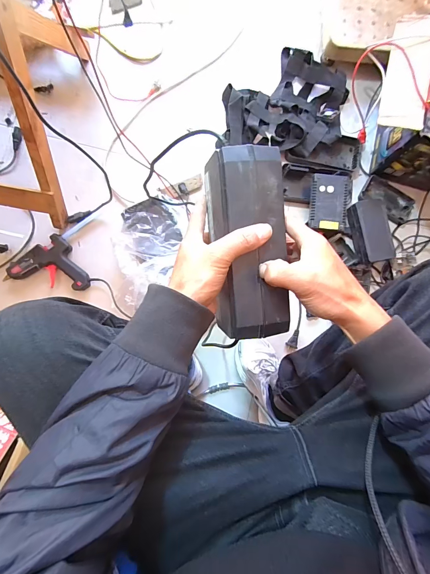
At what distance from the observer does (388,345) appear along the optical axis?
0.932 ft

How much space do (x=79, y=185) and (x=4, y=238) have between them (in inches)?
9.51

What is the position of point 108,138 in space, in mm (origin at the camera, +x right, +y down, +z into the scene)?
(-293, -407, 816)

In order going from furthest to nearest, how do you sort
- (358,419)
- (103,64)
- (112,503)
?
(103,64), (358,419), (112,503)

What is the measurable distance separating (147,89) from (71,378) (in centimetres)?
83.0

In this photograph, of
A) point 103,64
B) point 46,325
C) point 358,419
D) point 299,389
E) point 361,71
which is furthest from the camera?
point 361,71

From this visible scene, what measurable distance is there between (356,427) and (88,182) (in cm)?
82.3

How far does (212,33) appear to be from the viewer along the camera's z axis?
2.858 ft

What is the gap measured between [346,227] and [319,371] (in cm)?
46.5

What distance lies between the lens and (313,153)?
0.880 meters

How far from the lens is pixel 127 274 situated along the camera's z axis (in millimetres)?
741

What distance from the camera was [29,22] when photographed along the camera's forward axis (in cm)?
56.1

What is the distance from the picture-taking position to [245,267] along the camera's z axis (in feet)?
1.077

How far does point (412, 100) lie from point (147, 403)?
33.50 inches

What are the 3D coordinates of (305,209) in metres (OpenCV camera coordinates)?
(0.255, -0.216, 0.838)

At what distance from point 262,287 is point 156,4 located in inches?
38.96

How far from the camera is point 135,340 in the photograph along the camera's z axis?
28.4 cm

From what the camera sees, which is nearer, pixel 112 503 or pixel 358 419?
pixel 112 503

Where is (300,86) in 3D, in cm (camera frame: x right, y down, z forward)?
(24.7, -57.8, 86.2)

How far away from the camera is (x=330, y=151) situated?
0.868m

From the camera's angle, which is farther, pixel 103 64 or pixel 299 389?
pixel 103 64

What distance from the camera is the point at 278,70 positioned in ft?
2.852

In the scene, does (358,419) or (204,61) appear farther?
(204,61)
